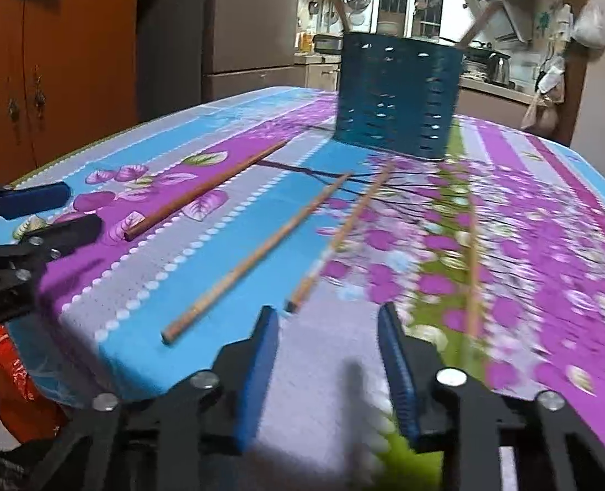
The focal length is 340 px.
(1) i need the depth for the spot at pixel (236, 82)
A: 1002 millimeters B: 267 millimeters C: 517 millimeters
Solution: A
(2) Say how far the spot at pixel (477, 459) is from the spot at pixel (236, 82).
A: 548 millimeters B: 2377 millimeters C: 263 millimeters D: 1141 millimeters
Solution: D
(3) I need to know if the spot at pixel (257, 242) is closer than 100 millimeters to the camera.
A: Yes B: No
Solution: B
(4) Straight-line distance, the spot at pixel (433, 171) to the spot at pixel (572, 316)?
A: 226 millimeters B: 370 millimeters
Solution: A
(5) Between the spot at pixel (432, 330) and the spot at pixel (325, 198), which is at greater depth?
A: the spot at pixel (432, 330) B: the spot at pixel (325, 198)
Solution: B
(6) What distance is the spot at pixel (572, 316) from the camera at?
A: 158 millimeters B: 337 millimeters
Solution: A
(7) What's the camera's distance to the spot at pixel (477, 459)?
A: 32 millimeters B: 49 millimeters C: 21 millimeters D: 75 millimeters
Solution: B
